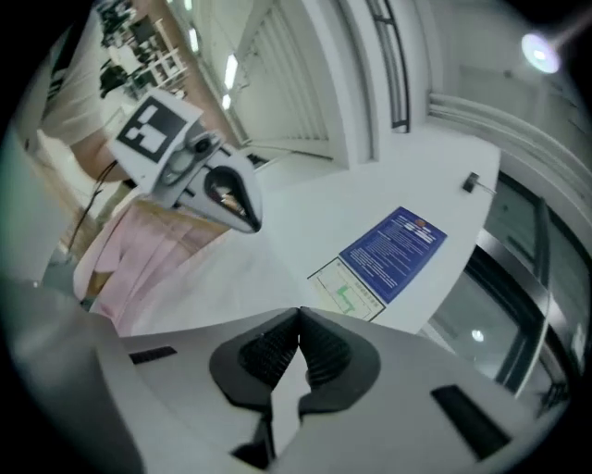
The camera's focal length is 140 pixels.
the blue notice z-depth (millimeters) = 539
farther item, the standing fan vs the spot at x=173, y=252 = no standing fan in this image
